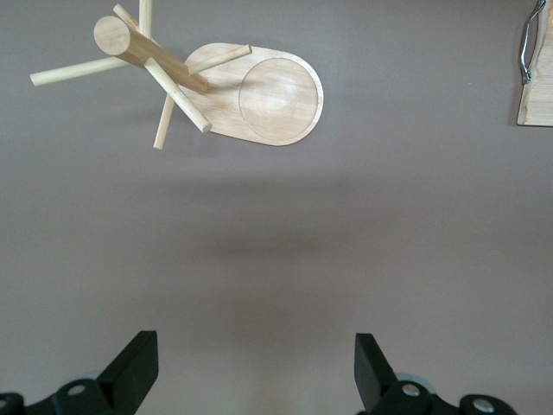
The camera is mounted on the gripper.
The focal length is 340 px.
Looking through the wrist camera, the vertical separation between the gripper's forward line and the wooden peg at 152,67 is 17 cm up.
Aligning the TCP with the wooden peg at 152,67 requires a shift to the left.
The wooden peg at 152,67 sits 26 cm from the camera.
